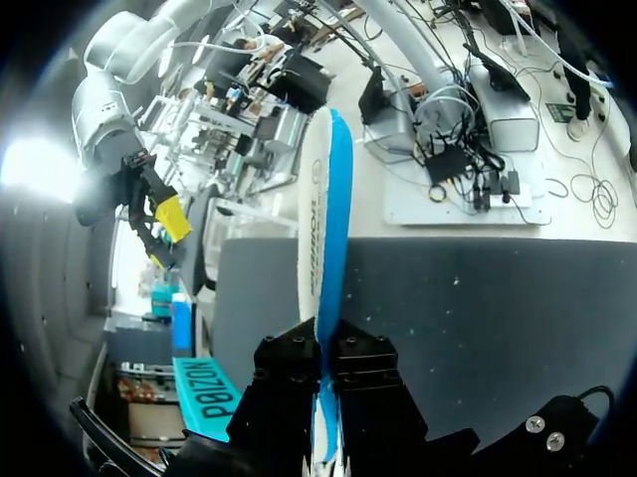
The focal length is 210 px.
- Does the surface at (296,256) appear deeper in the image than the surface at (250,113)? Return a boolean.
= False
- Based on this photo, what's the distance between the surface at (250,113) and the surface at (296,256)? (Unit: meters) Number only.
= 2.231
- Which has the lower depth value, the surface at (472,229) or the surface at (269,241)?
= surface at (269,241)
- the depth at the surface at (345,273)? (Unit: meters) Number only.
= 0.259
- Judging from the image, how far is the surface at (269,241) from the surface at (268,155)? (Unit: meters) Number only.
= 2.007
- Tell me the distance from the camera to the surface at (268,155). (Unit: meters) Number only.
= 2.100
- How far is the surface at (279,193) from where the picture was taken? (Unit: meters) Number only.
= 1.921
